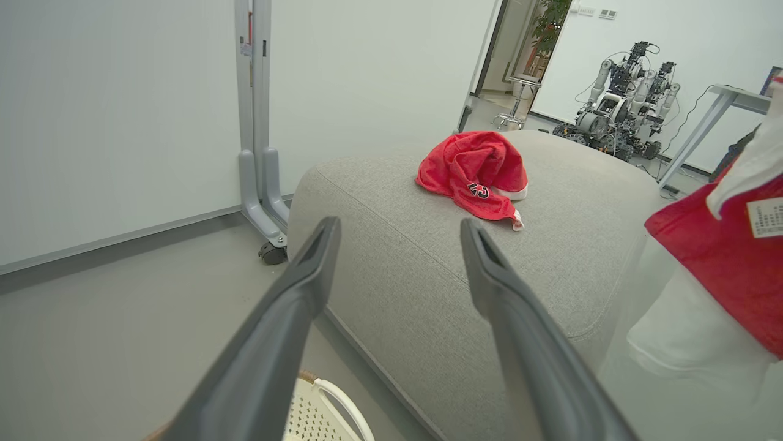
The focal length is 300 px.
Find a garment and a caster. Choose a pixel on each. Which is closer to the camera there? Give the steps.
Garment: at (471, 169), depth ~ 44.2 cm
Caster: at (273, 255), depth ~ 76.6 cm
Comparison: 44.2 < 76.6
Closer to the camera: garment
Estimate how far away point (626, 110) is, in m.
2.338
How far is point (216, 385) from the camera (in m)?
0.054
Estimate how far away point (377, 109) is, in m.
1.035
